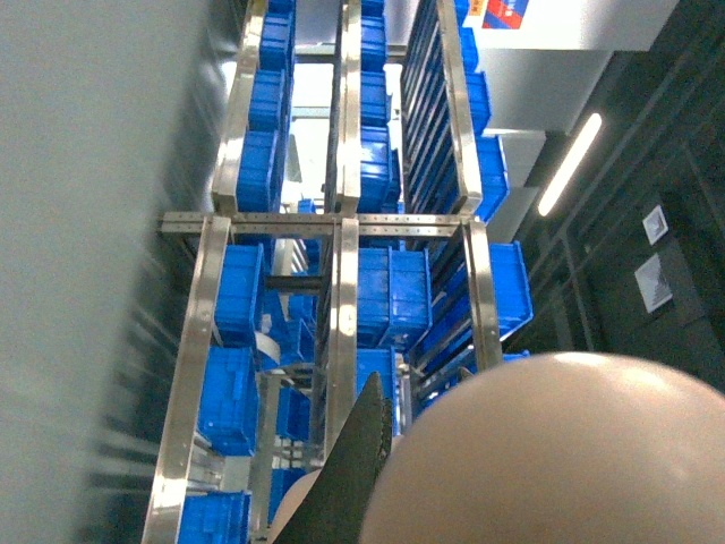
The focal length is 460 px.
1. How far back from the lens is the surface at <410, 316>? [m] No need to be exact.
The depth is 1.8 meters.
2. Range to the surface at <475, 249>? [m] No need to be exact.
I'd say 1.9 meters.
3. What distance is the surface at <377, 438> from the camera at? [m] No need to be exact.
It's roughly 0.1 meters from the lens.
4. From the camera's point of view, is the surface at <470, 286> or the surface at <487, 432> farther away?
The more distant is the surface at <470, 286>.
